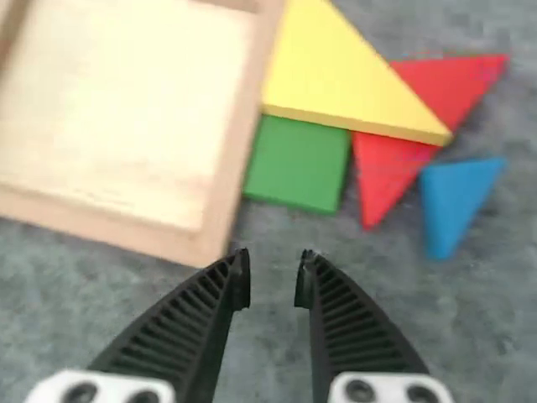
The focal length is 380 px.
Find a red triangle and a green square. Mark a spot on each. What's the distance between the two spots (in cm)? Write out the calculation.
Red triangle: at (449, 80), depth ≈ 15.7 cm
Green square: at (298, 162), depth ≈ 14.8 cm
Offset across the image ≈ 7.1 cm
Depth offset = 15.7 − 14.8 = 0.9 cm
Distance = √(offset across the image² + depth offset²) = √(7.1² + 0.9²) = 7.2 cm
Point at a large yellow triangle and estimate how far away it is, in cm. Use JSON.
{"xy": [336, 70], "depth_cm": 15.6}
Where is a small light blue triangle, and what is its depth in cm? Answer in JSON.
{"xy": [453, 197], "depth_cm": 14.1}
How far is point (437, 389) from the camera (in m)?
0.071
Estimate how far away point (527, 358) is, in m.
0.137
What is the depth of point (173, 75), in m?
0.163
